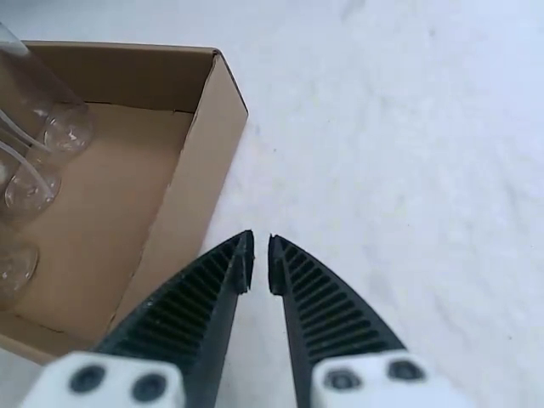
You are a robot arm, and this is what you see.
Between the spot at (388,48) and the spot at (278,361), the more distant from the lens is the spot at (388,48).
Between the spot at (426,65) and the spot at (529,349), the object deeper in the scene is the spot at (426,65).
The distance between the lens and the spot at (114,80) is 9.2 in.
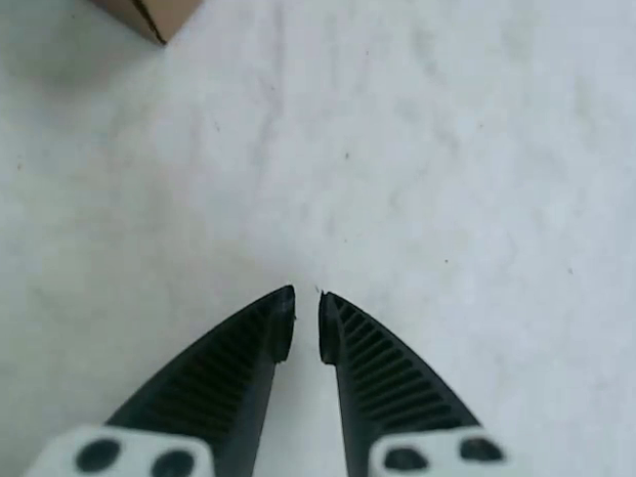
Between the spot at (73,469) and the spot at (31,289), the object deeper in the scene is the spot at (31,289).
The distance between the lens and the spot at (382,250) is 6.9 in.
